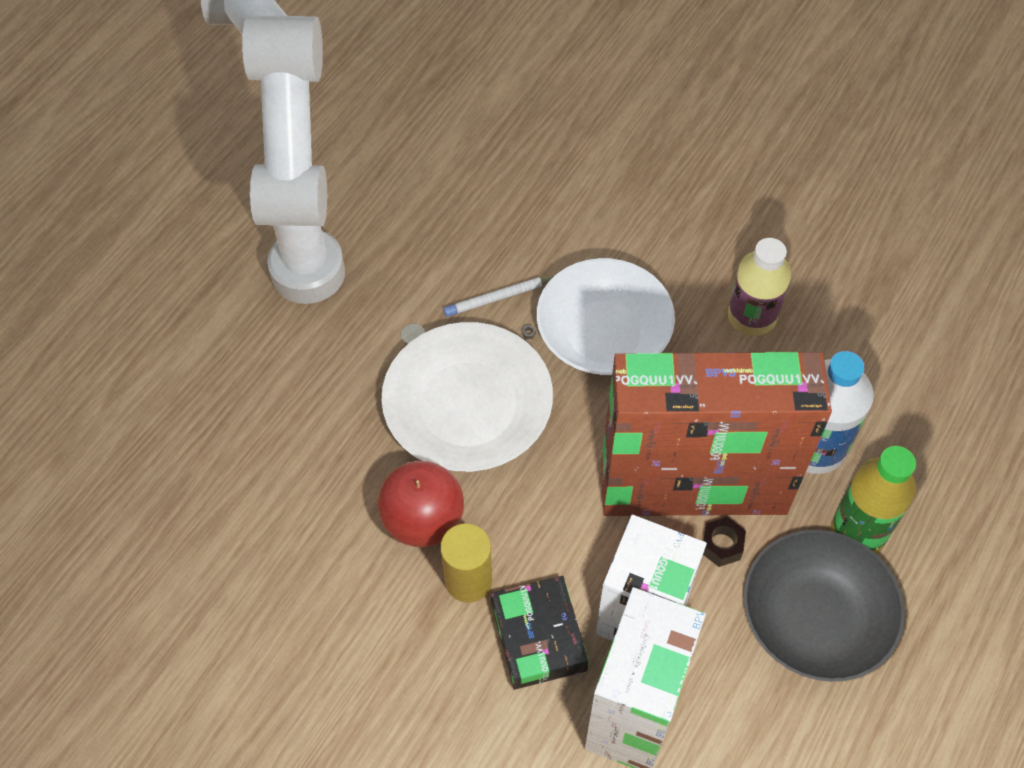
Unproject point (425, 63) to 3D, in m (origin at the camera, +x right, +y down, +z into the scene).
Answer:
(-0.103, -0.383, 1.560)

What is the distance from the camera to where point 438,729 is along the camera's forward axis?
3.815ft

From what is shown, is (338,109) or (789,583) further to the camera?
(338,109)

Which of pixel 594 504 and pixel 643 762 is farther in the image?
pixel 594 504

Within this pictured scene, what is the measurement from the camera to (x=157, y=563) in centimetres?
124.3

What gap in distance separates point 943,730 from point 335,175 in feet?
2.814

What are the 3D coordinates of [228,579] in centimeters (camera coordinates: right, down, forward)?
(-26.8, 18.5, 123.4)

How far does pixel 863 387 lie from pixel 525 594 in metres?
0.362

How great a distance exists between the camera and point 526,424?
4.270 feet

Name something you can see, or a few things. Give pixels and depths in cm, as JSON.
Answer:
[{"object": "plate", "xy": [467, 396], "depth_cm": 132.8}, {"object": "nut", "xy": [729, 531], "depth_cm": 124.4}]

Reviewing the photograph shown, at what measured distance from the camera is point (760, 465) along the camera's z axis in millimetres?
1171

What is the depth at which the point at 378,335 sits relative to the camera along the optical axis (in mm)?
1369

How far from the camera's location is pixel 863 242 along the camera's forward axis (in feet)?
4.681

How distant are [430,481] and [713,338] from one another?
0.357m

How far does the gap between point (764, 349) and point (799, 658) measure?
33.4cm

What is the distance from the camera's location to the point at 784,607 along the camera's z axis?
47.81 inches

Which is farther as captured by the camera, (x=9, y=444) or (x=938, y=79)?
(x=938, y=79)

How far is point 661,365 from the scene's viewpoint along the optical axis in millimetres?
1107
